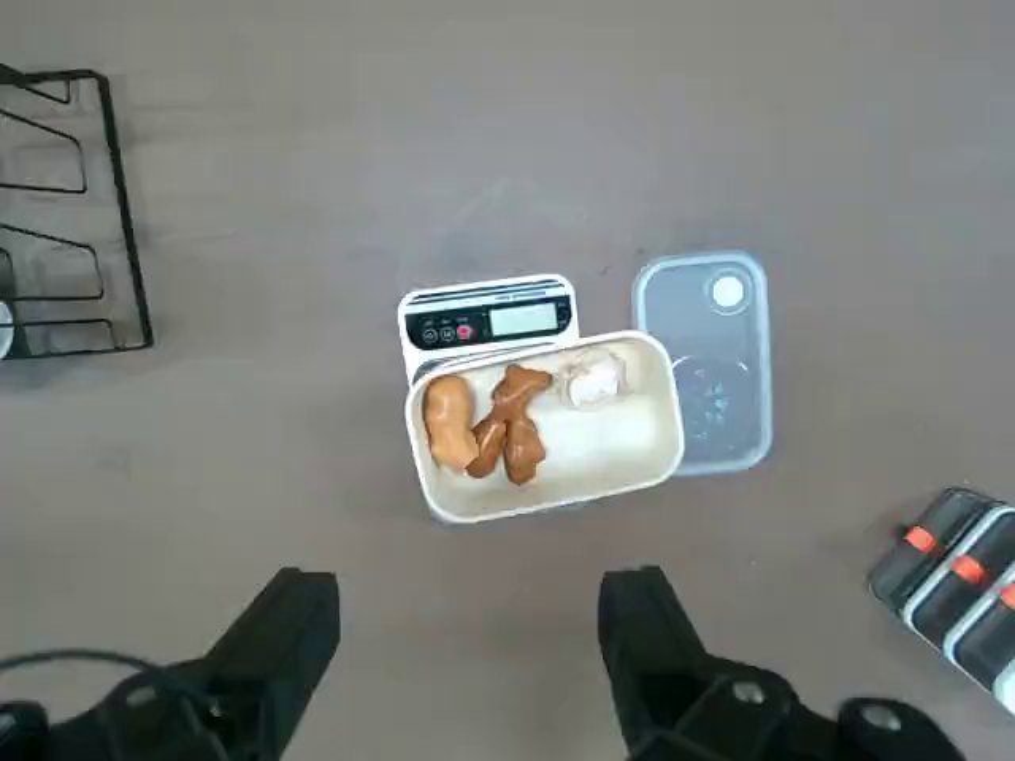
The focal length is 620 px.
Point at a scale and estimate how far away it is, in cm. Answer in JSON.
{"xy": [487, 316], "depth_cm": 51.5}
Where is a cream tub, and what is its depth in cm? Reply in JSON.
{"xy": [635, 451], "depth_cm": 50.0}
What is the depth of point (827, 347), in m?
0.535
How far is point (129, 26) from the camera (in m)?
0.498
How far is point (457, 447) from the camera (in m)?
0.485
